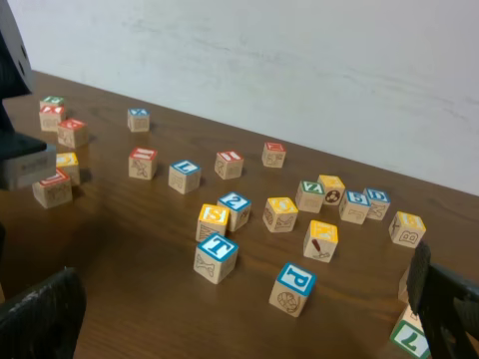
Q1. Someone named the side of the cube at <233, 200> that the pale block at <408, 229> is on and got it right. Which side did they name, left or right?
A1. Right.

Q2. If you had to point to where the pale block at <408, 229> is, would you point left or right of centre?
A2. Right.

